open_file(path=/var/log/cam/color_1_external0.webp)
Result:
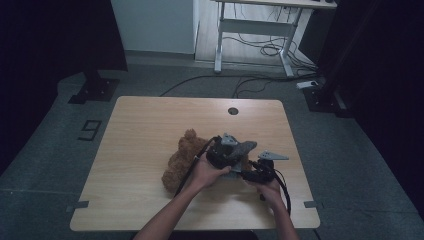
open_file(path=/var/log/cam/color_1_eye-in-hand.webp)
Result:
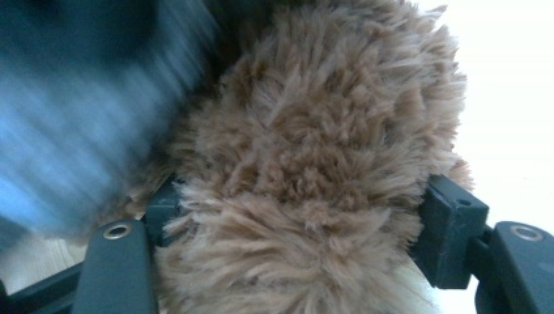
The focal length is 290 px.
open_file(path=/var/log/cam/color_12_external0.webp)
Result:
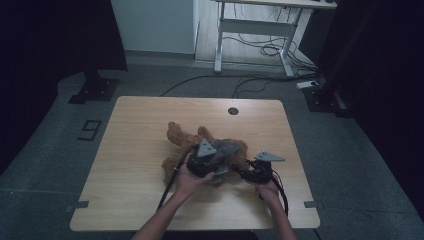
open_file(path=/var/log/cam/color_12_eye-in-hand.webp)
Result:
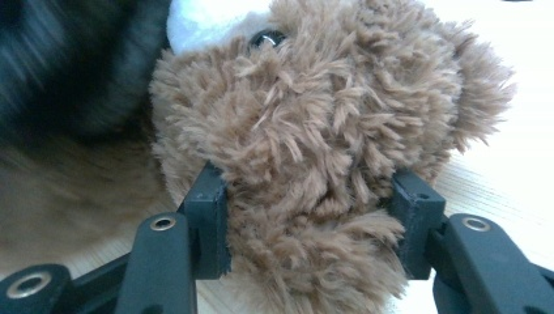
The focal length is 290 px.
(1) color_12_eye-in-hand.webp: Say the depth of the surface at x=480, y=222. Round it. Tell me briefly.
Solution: It's 7 cm away.
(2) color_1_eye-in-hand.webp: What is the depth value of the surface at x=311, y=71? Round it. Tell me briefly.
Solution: That's 7 cm.
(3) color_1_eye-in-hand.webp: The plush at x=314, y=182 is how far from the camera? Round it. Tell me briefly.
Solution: Estimated at 7 cm.
